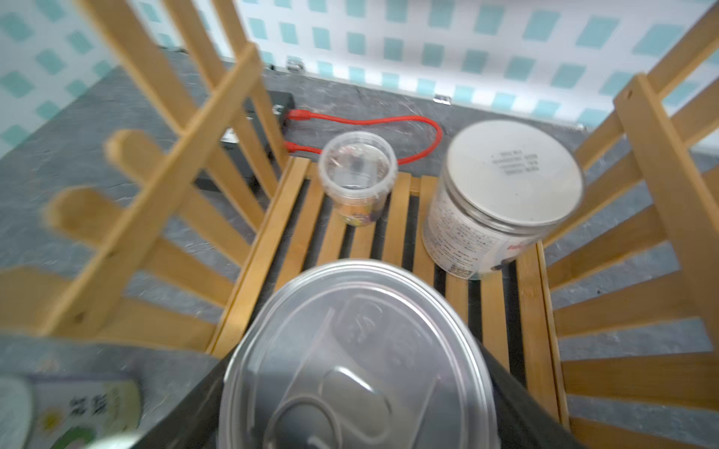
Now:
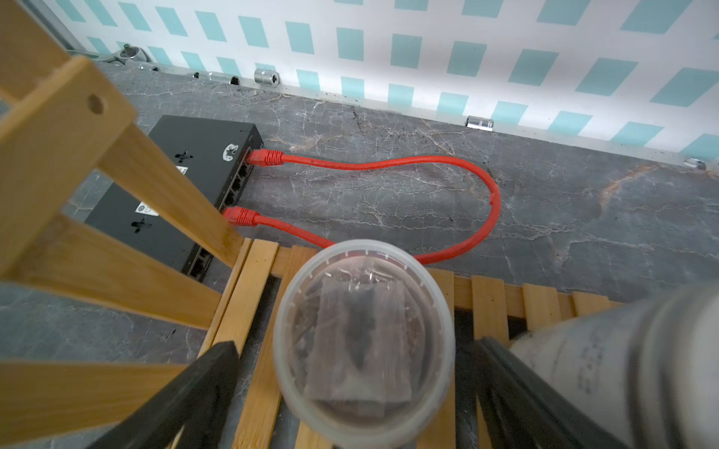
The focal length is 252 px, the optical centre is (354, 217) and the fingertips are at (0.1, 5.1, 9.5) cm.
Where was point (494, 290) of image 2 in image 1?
[433, 182]
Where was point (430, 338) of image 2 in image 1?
[387, 167]
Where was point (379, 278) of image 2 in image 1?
[367, 150]
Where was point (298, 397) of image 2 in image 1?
[332, 182]
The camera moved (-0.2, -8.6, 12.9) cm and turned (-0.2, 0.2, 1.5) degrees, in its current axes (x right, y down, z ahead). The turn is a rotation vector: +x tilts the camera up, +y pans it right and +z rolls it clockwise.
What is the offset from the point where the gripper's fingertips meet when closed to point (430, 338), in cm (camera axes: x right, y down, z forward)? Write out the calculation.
Match in image 1: (387, 167)
Lens distortion: small, but non-square pixels can throw off triangulation
Estimated depth ≈ 9.7 cm
Right of the camera ≈ 2.9 cm
Down from the camera ≈ 4.4 cm
Offset = (right, down, depth) − fingertips = (2.9, 4.4, 9.7) − (0.1, 5.1, 9.5) = (2.8, -0.7, 0.2) cm
Would the fingertips close on that exact spot? maybe
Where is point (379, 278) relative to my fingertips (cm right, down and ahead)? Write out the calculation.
Match in image 1: (367, 150)
Lens distortion: small, but non-square pixels can throw off triangulation
Estimated depth ≈ 10.9 cm
Right of the camera ≈ 1.1 cm
Down from the camera ≈ 2.4 cm
Offset = (right, down, depth) − fingertips = (1.1, 2.4, 10.9) − (0.1, 5.1, 9.5) = (1.0, -2.7, 1.4) cm
Would the fingertips close on that exact spot? no
